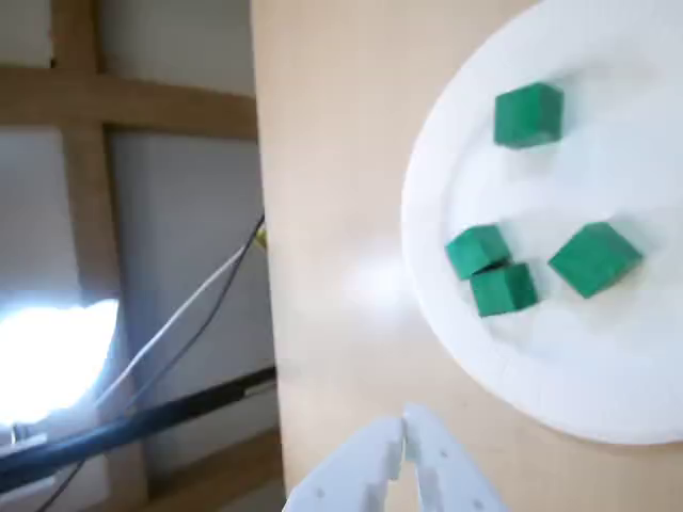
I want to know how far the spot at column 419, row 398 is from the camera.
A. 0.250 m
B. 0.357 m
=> A
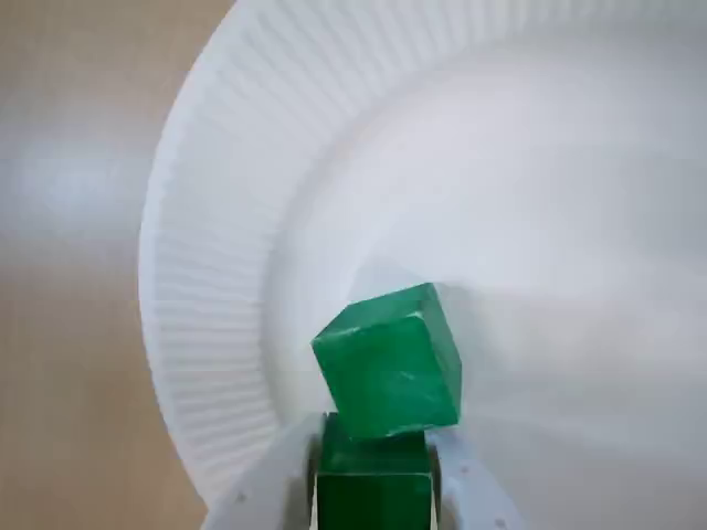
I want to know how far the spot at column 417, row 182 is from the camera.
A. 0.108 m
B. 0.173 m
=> A
